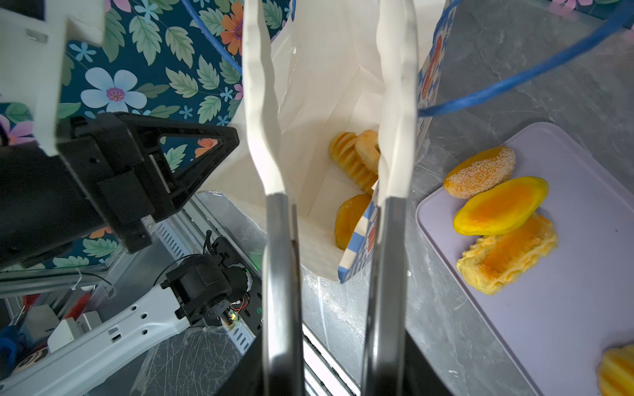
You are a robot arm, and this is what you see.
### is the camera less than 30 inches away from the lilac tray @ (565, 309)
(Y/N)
Y

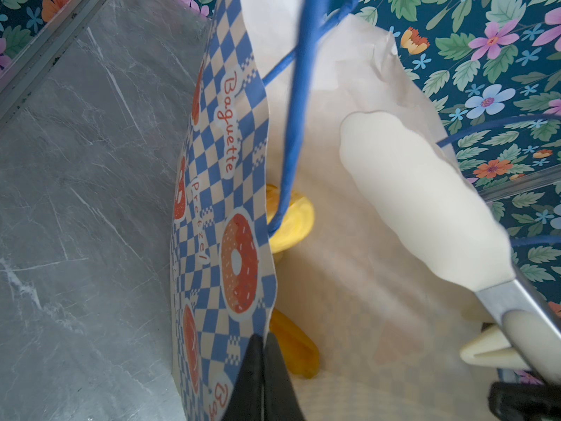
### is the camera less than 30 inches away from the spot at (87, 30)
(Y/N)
Y

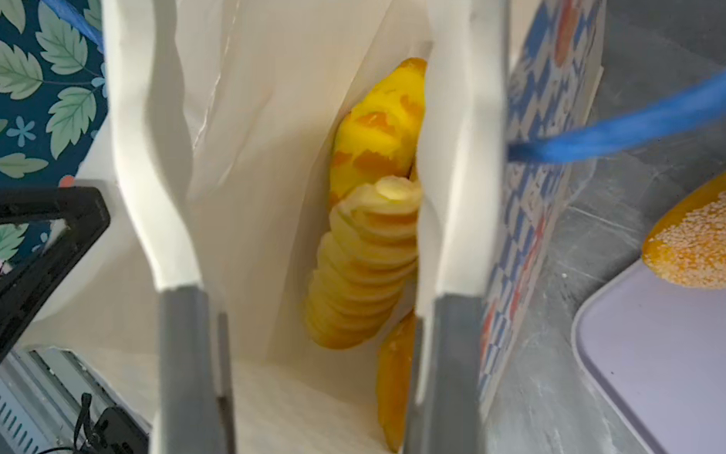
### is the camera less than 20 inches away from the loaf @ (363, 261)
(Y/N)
Y

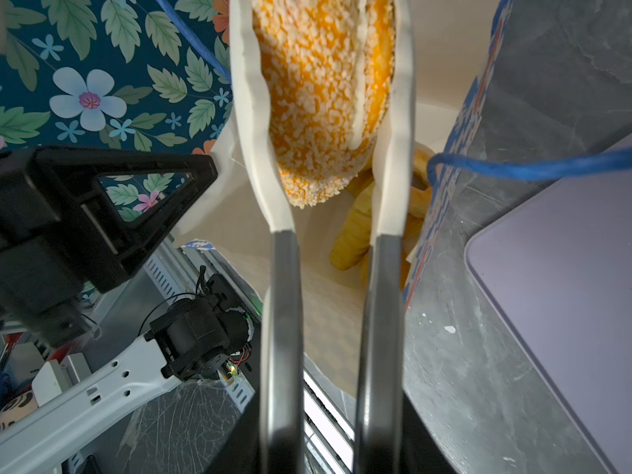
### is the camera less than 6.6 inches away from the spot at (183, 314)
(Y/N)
N

